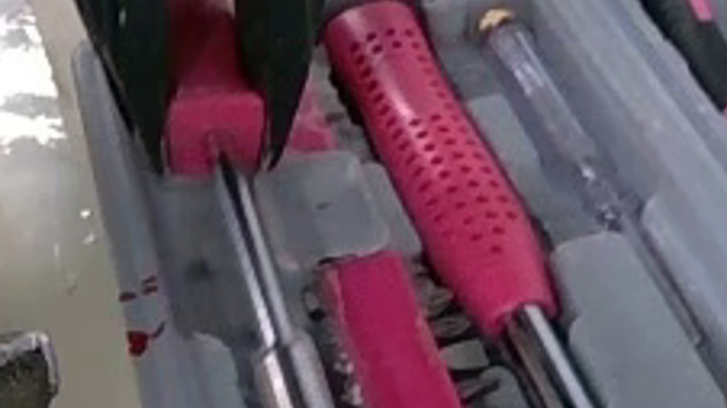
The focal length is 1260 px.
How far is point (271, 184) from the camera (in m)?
0.257
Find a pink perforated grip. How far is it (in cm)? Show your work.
Position in the image: (451, 184)
Opposite edges: (397, 189), (483, 146)
Size in pixels = sqrt((483 - 397)**2 + (189 - 146)**2) = 96 px
Physical size ~ 2.1 cm
Depth = focal length * physical size / size in pixels = 1260 * 2.1 / 96 = 27.6 cm
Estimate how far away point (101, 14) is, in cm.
22.1
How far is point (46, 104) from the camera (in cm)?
31.0
